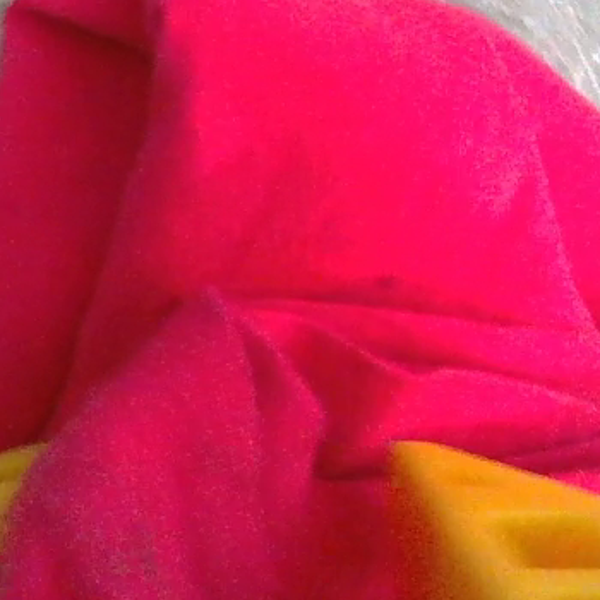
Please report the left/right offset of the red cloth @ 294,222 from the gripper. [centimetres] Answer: From here, 1.0 cm to the right.
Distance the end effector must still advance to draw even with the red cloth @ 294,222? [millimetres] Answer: Approximately 29 mm.
